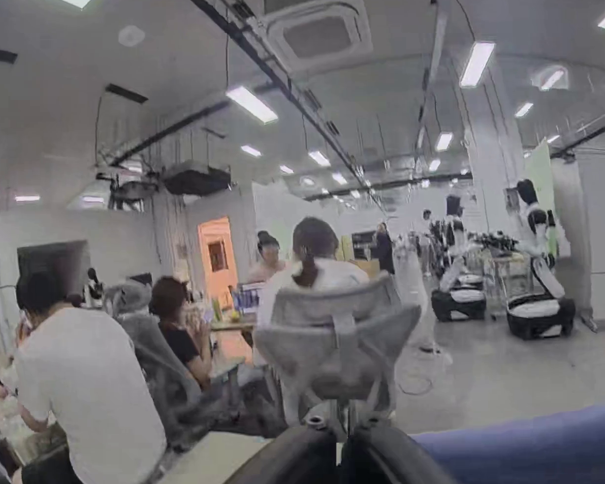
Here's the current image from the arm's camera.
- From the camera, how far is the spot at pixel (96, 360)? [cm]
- Approximately 69.0 cm.
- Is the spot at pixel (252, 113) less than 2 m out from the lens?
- nope
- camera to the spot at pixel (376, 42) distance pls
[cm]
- Depth: 457.7 cm.
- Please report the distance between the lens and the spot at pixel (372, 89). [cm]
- That's 626.8 cm.
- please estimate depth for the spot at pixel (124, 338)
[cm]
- Approximately 84.8 cm.
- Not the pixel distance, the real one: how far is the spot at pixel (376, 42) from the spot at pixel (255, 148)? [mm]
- Around 4737 mm, point to point.
